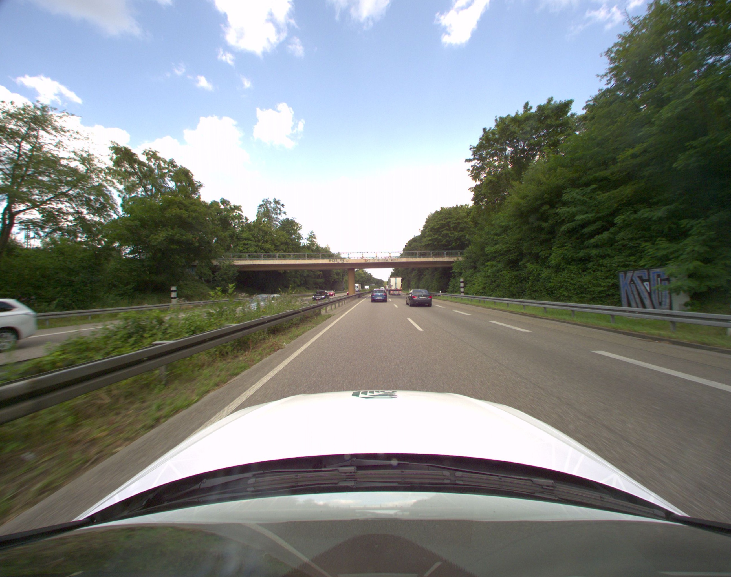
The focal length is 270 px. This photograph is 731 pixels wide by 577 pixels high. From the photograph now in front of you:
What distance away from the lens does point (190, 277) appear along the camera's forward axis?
28.9 metres

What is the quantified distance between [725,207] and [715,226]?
1669mm

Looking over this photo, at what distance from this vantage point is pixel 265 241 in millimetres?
49383

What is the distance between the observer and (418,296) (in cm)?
2129

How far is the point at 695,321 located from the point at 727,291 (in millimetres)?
3614

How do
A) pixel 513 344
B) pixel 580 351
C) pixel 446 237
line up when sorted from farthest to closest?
pixel 446 237 → pixel 513 344 → pixel 580 351

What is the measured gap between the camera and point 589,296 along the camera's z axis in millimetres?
14087

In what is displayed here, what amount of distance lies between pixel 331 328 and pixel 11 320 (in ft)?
32.4

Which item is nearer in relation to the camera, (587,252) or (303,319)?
(303,319)

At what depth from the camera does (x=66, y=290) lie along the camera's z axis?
58.1ft

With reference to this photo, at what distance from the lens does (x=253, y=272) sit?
161 ft

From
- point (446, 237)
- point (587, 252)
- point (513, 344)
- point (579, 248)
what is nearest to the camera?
point (513, 344)

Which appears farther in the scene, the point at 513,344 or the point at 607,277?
the point at 607,277

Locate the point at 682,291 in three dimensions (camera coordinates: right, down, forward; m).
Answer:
(11.26, 0.17, 9.86)

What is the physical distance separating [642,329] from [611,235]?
7003mm

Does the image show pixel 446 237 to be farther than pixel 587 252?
Yes

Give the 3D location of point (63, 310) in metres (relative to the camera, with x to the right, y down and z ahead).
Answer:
(-11.22, 0.83, 9.99)

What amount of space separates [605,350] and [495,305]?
13.6 meters

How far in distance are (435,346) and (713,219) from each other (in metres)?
11.2

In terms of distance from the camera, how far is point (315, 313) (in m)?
15.1

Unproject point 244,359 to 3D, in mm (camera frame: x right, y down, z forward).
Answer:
(-2705, 1521, 5840)

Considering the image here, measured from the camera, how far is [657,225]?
36.5ft

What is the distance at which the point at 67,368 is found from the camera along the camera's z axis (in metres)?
2.65
